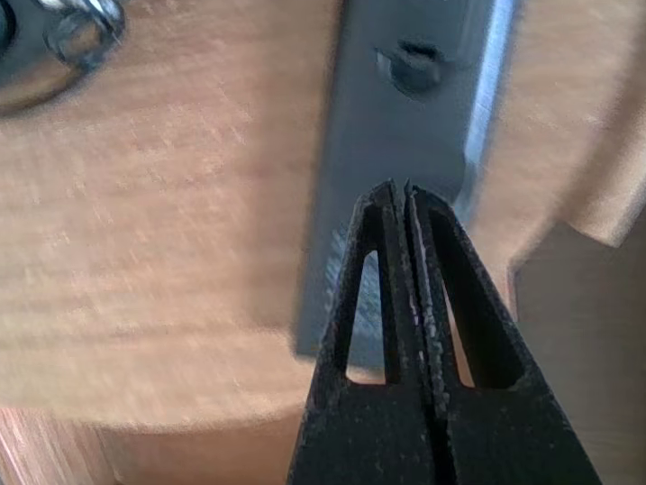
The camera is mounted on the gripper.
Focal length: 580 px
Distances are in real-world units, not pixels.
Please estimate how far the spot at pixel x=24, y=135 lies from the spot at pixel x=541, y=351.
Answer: 78.8 centimetres.
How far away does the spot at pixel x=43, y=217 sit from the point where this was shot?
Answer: 22.2 centimetres.
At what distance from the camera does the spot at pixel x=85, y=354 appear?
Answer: 24.5 centimetres.
